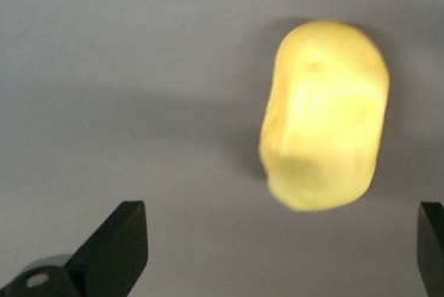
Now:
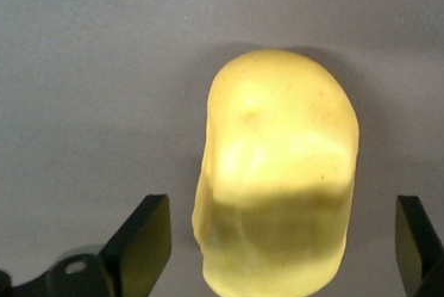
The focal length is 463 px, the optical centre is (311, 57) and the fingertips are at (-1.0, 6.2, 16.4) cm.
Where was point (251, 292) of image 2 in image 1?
[307, 196]
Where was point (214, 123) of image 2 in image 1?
[285, 71]
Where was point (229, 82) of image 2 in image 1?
[298, 44]
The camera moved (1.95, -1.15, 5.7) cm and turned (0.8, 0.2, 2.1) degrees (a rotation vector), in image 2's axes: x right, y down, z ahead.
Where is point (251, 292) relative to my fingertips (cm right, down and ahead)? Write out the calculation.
Same point in image 1: (307, 196)
Lens distortion: small
With the camera's turn undone = (307, 196) rotated by (-0.8, -0.2, -2.1) degrees = (311, 203)
Shift in y = 203 − 292 = -89 px
Pixels from centre = 203 − 57 = 146 px
Depth = (focal length × move down − pixels from centre × move ahead) / shift = (463 × (-1.15) − 146 × 5.7) / (-89) = (-532.45 − 832.2) / (-89) = -1364.65 / (-89) = 15.3 cm
Right of the camera = (x − centre x) × depth / focal length = (251 − 311) × 15.3 / 463 = -2.0 cm
Down from the camera = (y − centre y) × depth / focal length = (292 − 57) × 15.3 / 463 = 7.8 cm
Offset = (right, down, depth) − fingertips = (-2.0, 7.8, 15.3) − (-1.0, 6.2, 16.4) = (-1.0, 1.6, -1.1) cm
Between the fingers? maybe
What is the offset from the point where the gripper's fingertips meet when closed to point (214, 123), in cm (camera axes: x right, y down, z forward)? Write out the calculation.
Same point in image 1: (285, 71)
Lens distortion: small
With the camera's turn undone = (285, 71) rotated by (-0.8, -0.2, -2.1) degrees = (284, 78)
Shift in x = 284 − 214 = 70 px
Pixels from centre = 284 − 311 = -27 px
Depth = (focal length × move right − pixels from centre × move ahead) / shift = (463 × 1.95 − (-27) × 5.7) / 70 = (902.85 − (-153.9)) / 70 = 1056.75 / 70 = 15.1 cm
Right of the camera = (x − centre x) × depth / focal length = (214 − 311) × 15.1 / 463 = -3.2 cm
Down from the camera = (y − centre y) × depth / focal length = (123 − 57) × 15.1 / 463 = 2.2 cm
Offset = (right, down, depth) − fingertips = (-3.2, 2.2, 15.1) − (-1.0, 6.2, 16.4) = (-2.2, -4.0, -1.3) cm
Between the fingers? no
